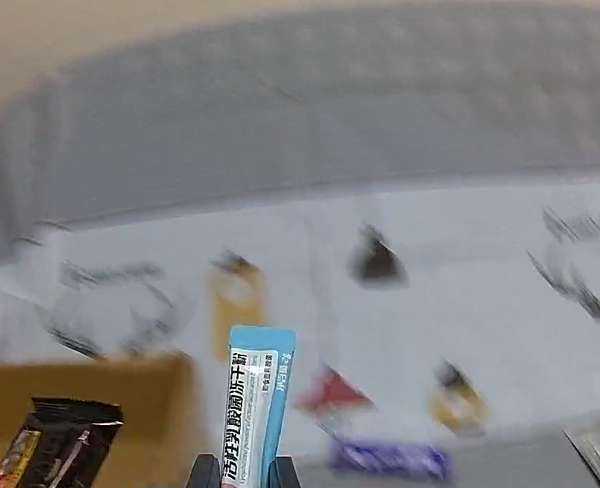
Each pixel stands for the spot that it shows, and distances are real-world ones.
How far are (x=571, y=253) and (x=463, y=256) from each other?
0.145m

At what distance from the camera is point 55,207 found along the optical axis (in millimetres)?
671

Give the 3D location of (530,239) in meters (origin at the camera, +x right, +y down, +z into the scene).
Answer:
(0.280, -0.014, 0.628)

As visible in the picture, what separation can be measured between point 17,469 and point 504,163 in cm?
63.1

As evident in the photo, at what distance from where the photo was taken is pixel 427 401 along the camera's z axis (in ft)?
1.798

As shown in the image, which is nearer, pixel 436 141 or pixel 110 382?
pixel 110 382

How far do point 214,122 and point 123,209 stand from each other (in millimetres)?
160

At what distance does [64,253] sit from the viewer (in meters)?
0.651

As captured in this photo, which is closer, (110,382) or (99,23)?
(110,382)

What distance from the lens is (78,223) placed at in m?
0.663

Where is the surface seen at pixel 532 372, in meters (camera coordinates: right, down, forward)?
(0.259, 0.131, 0.554)

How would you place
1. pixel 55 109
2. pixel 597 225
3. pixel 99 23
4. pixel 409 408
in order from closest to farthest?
pixel 409 408 → pixel 597 225 → pixel 55 109 → pixel 99 23

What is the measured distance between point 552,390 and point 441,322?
148 millimetres

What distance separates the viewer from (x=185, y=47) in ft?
2.336

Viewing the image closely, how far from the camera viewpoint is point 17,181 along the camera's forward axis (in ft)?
2.292

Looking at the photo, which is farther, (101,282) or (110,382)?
(101,282)

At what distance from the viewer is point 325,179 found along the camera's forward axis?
2.163 feet

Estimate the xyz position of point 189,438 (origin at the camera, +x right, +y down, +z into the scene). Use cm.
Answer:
(-9.0, 15.8, 42.1)

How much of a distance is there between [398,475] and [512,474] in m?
0.112

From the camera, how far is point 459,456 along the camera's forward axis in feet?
1.603

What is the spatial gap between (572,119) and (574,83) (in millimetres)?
54

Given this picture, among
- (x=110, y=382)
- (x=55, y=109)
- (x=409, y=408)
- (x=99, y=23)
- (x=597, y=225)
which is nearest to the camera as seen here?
(x=110, y=382)

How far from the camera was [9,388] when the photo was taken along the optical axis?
497 millimetres
